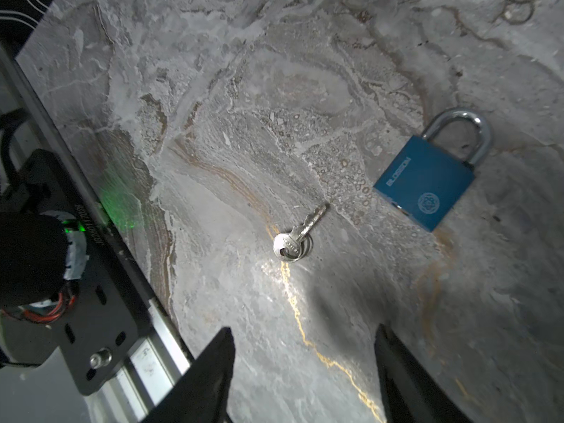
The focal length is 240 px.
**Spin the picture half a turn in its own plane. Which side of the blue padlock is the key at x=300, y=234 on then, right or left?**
Right.

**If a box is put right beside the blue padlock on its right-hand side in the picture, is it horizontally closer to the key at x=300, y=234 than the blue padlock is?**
No.

